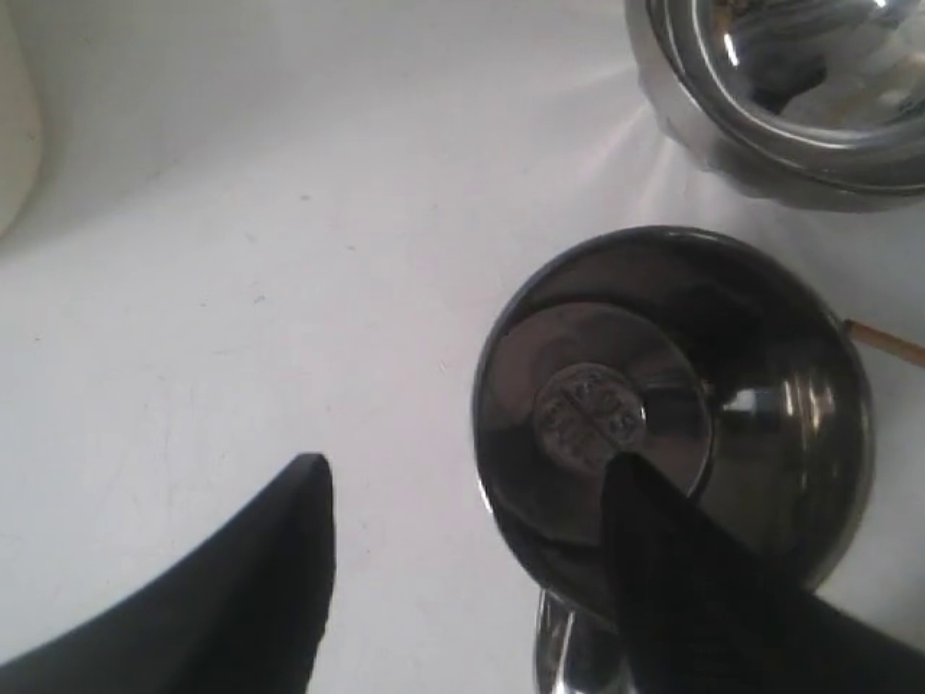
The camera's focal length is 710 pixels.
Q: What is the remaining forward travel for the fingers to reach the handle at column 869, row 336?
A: 11.4 centimetres
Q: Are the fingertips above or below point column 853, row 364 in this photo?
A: below
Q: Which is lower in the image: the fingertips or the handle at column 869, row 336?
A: the fingertips
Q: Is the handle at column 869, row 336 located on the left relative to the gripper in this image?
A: no
